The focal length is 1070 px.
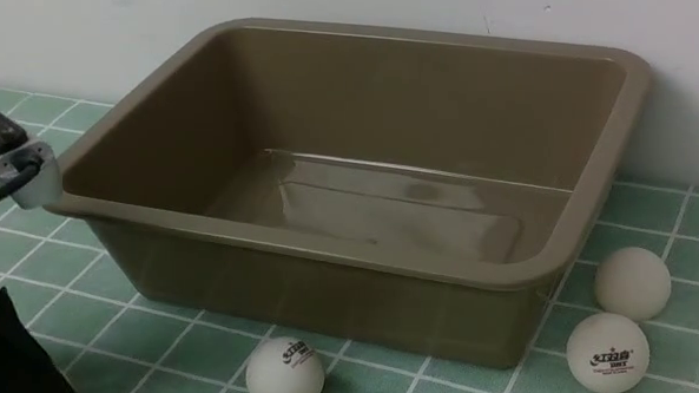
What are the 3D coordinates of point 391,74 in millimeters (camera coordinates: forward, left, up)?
(692, -27, 78)

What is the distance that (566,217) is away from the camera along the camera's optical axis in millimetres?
508

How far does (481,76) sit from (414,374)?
0.668 ft

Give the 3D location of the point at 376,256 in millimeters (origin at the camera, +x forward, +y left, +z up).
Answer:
(507, -13, -29)

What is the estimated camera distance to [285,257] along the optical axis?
548 mm

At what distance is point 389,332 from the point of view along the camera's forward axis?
56.6 centimetres

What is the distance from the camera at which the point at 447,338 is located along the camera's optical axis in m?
0.549

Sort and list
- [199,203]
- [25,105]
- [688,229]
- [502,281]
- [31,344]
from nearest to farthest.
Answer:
[502,281] < [31,344] < [688,229] < [199,203] < [25,105]

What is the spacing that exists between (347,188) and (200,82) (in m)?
0.120

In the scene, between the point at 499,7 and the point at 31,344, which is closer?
the point at 31,344

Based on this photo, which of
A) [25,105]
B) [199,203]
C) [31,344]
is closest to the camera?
[31,344]

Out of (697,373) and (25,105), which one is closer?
(697,373)

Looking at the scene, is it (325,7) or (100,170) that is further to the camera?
(325,7)

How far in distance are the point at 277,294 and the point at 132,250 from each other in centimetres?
9.0

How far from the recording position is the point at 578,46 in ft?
2.107

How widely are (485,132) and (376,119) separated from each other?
0.077 m

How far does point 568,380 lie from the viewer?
0.542 meters

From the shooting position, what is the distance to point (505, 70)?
65.6cm

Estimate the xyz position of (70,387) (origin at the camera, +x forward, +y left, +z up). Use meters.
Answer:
(0.554, 0.145, -0.099)

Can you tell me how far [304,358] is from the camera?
0.539m

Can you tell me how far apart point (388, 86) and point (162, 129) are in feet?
0.485

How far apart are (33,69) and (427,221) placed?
396 millimetres

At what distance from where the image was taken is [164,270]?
611 mm
